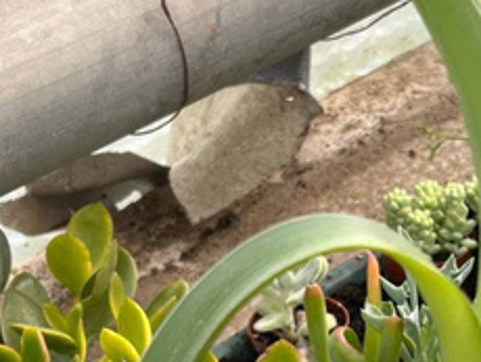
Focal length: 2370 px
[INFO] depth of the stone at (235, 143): 1.51 meters
